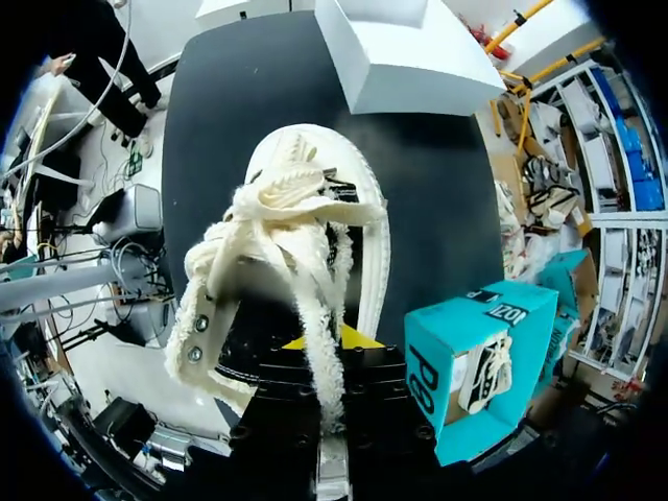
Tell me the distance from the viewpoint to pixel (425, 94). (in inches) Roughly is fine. 11in.
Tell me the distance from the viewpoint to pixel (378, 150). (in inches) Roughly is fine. 14in.
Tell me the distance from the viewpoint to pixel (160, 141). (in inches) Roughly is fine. 37in.
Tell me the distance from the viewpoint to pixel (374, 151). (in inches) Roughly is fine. 14in.
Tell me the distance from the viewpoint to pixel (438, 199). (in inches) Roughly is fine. 15in.
